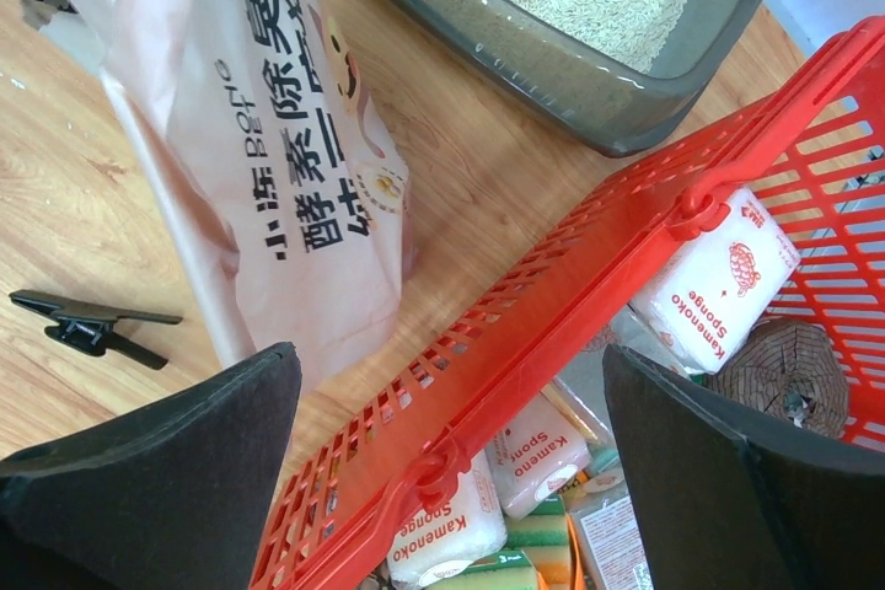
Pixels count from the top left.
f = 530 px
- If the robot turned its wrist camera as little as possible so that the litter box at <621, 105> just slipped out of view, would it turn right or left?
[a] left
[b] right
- [a] left
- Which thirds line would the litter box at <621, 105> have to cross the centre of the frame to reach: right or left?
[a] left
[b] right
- [a] left
